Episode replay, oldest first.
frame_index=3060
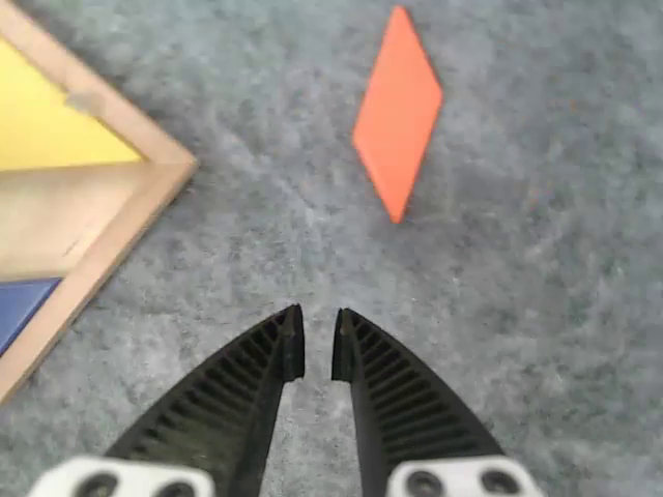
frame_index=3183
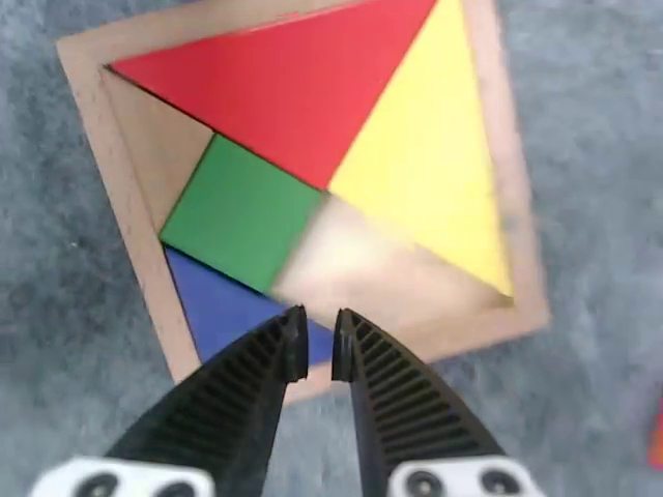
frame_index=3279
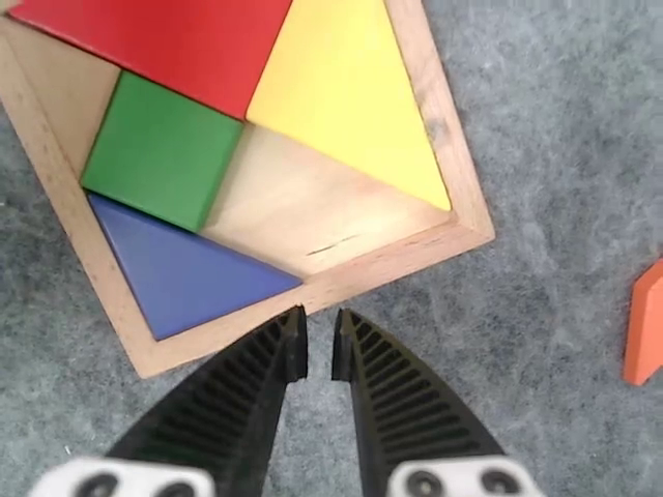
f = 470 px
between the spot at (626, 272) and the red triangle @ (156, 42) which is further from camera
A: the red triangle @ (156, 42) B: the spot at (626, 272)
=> B
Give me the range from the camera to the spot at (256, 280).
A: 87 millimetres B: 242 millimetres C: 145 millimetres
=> C
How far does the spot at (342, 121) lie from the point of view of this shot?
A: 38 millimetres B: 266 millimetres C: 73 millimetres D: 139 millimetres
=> D
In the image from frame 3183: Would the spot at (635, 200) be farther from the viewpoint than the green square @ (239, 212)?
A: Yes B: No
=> A
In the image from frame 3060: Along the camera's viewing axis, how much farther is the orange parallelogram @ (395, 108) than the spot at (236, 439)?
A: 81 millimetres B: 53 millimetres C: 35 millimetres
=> A
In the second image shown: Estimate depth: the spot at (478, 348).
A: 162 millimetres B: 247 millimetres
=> A
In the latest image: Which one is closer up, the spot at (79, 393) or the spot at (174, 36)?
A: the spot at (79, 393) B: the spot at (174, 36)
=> B
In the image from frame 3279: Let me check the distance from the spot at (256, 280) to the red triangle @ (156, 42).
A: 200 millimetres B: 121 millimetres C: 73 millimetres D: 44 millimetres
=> C
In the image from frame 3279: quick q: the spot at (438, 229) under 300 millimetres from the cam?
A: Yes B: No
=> A
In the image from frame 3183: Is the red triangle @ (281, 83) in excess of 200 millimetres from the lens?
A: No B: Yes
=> A
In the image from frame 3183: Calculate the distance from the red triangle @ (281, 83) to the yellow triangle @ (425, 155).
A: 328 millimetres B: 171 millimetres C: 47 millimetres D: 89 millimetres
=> C
